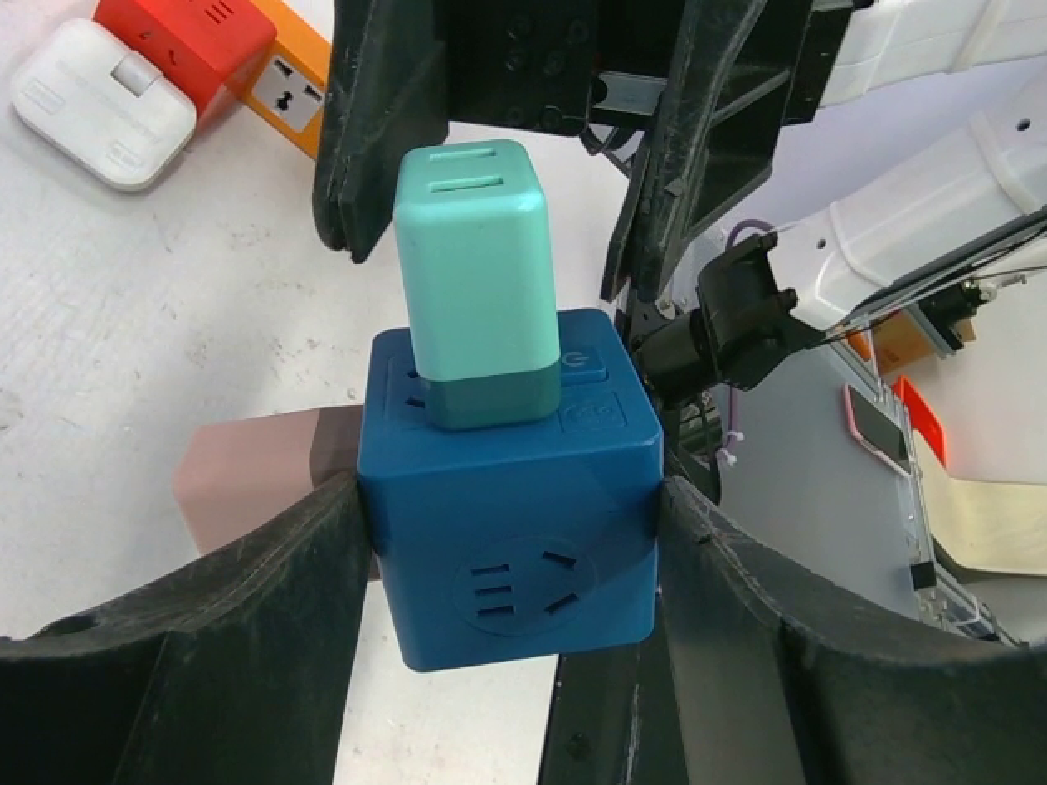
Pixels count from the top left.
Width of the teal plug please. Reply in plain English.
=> 2.5 centimeters
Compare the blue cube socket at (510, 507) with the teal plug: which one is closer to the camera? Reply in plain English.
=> It's the teal plug.
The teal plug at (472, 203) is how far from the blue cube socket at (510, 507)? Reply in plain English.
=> 5.6 centimeters or so.
